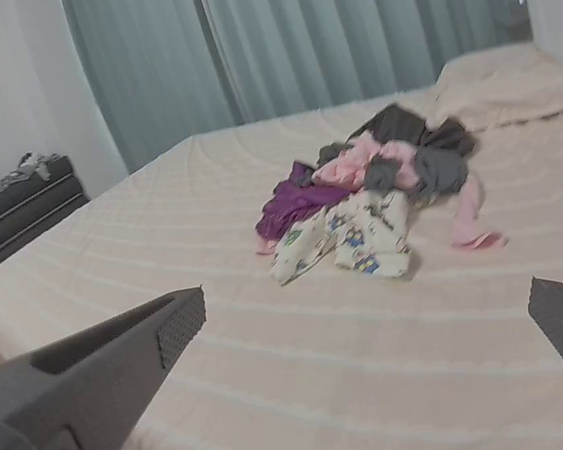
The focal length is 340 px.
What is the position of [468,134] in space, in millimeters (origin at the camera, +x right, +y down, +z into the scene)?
(438, -196, 711)

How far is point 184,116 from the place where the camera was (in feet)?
7.961

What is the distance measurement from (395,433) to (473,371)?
0.107 m

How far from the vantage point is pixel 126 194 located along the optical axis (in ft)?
4.946

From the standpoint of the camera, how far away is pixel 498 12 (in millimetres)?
1239

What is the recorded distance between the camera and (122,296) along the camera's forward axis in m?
0.776

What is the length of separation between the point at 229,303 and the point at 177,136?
2205 millimetres

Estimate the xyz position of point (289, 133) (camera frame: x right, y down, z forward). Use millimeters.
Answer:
(28, -380, 1429)

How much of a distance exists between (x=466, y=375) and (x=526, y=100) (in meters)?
0.715

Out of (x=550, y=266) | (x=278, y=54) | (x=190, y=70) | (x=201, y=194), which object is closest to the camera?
(x=550, y=266)

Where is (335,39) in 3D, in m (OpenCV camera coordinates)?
(0.263, -0.969, 1.626)

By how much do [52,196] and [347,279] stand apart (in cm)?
288.4

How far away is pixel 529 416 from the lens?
0.276 meters

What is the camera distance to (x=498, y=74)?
2.560 ft

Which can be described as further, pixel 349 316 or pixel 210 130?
pixel 210 130

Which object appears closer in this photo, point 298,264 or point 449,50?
point 298,264

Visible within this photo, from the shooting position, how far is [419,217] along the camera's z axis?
0.618 meters

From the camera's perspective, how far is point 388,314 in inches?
18.49

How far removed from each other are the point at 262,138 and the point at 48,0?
102.27 inches

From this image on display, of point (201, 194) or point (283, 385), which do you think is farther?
point (201, 194)

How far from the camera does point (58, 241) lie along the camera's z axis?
127.7 centimetres

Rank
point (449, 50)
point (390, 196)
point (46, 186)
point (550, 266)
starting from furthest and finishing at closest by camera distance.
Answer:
point (46, 186), point (449, 50), point (390, 196), point (550, 266)

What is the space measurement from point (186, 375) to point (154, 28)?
92.05 inches
